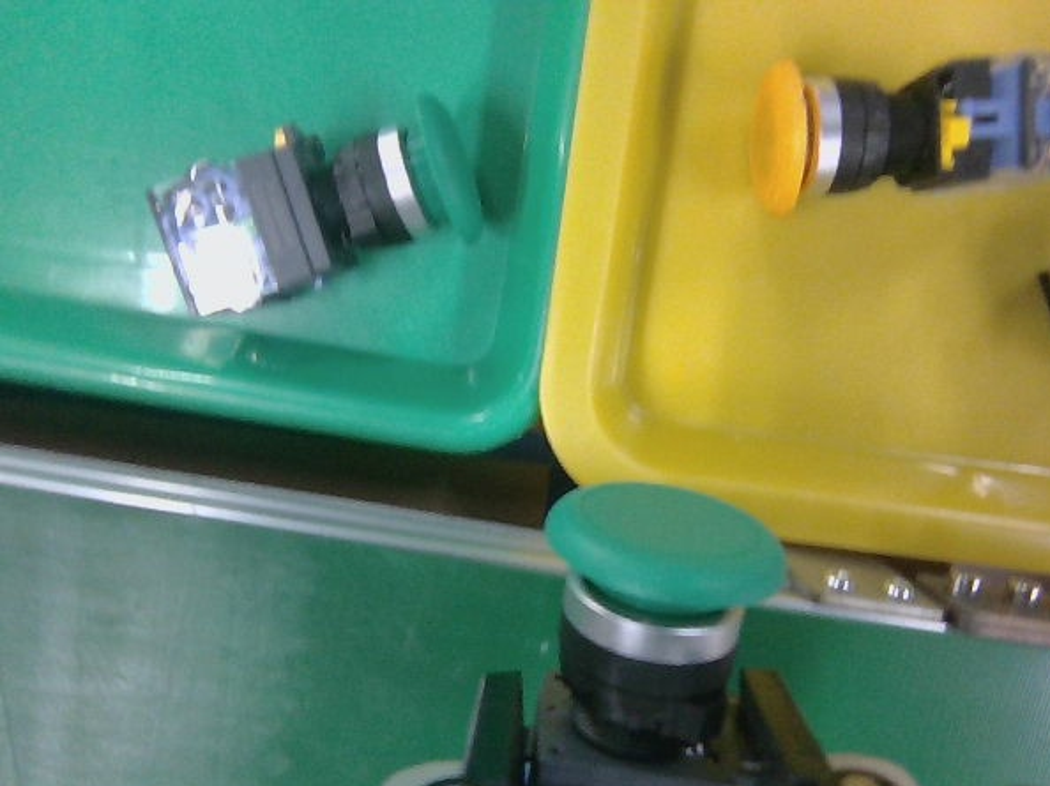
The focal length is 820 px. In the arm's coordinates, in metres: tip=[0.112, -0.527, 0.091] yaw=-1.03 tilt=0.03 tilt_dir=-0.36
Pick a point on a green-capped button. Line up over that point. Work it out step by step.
Green-capped button: at (669, 551)
Going straight down, the gripper lands at: (629, 719)
Error right in the picture: about 0.004 m
Error up in the picture: about 0.040 m
Picture right, in the arm's axes = (cos(yaw), sin(yaw)) = (cos(-1.03), sin(-1.03)) = (0.515, -0.857)
Picture up, in the arm's axes = (-sin(yaw), cos(yaw)) = (0.857, 0.515)
Move = error right * picture right + error up * picture up = 0.004 * (0.515, -0.857) + 0.040 * (0.857, 0.515) = (0.036, 0.017) m
Goal = tip + move = (0.112, -0.527) + (0.036, 0.017) = (0.148, -0.510) m
Distance to move = sqrt(0.036^2 + 0.017^2) = 0.040 m
Lined up to begin with (within 0.02 m)? 0.040 >= 0.02, so no
